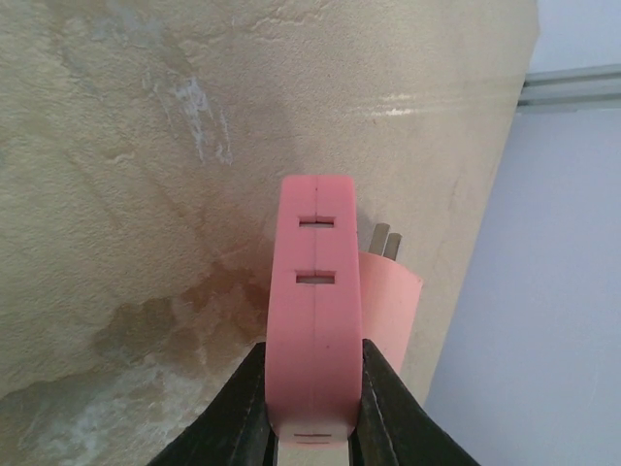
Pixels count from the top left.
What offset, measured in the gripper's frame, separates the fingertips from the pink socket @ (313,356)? Right 0.000 meters; up 0.025 meters; back 0.024 meters.
